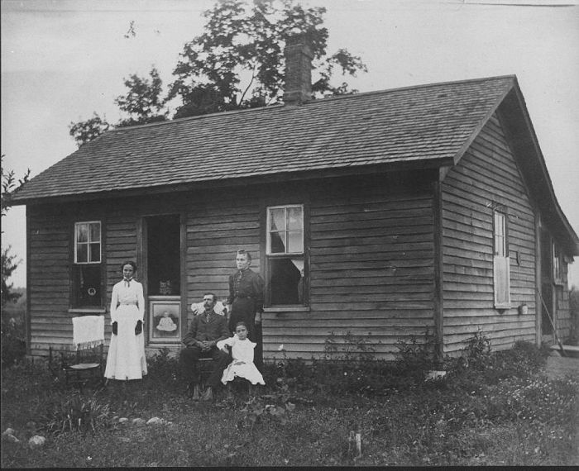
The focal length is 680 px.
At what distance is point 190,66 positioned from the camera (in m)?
10.8

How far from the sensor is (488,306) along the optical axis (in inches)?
484

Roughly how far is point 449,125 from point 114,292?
6.02m

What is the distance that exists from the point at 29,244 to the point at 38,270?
0.67 m

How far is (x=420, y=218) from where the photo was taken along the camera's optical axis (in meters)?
10.6

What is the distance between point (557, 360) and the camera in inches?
531

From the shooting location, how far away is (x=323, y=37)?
1044cm

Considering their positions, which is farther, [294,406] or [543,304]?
[543,304]

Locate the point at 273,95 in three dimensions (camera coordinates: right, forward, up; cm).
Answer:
(-34, 1459, 300)

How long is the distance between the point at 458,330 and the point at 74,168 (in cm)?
803

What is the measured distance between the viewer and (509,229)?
1333cm

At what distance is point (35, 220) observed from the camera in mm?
13242

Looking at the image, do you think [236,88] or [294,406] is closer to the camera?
[294,406]

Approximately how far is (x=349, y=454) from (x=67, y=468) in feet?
10.4

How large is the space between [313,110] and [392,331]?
16.9 ft

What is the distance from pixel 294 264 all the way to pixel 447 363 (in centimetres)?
290

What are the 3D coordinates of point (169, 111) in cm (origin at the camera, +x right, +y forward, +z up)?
(-242, 1374, 249)

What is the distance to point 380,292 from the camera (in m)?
10.7

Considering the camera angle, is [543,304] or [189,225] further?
[543,304]

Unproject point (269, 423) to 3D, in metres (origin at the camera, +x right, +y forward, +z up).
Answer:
(-0.25, 8.47, -2.33)

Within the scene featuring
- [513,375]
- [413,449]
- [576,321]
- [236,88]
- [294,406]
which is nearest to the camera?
[413,449]

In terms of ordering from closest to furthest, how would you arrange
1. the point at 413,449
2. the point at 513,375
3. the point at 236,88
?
1. the point at 413,449
2. the point at 513,375
3. the point at 236,88

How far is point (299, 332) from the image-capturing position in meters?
11.2
